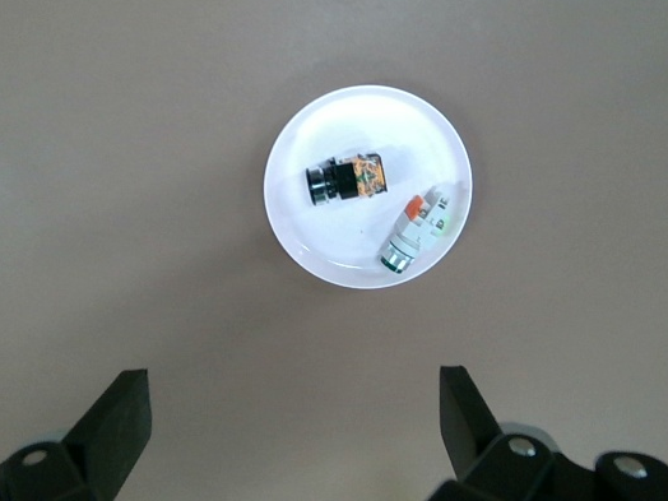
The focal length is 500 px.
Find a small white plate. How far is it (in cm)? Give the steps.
Pixel: (337, 239)
Edge pixels: (264, 186), (471, 186)
Apparent size = 471 - 264 = 207 px
Physical size: about 18.5 cm
Distance from the camera = focal length * physical size / apparent size = 500 * 18.5 / 207 = 44.7 cm
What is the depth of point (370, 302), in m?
0.48
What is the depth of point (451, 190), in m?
0.45
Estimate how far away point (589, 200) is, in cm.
46.0
